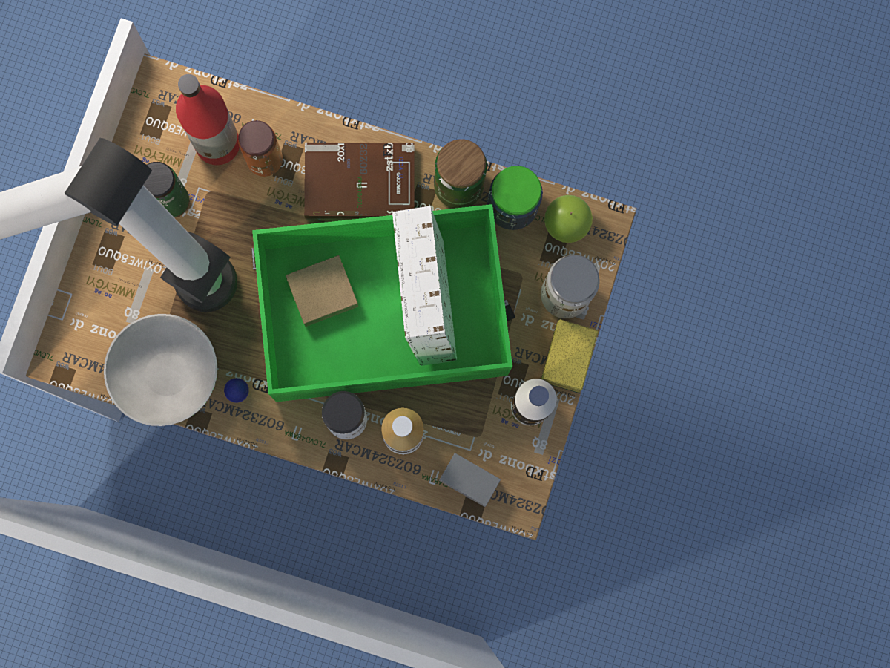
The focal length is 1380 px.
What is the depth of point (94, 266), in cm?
227.7
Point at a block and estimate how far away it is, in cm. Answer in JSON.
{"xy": [469, 479], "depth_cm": 219.5}
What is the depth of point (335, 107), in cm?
308.8
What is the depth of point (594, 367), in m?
3.01
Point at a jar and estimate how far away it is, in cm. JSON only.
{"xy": [515, 197], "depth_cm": 220.0}
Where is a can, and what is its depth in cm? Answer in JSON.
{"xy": [344, 415], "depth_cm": 212.5}
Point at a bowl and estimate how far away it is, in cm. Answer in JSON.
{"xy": [160, 369], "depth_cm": 224.8}
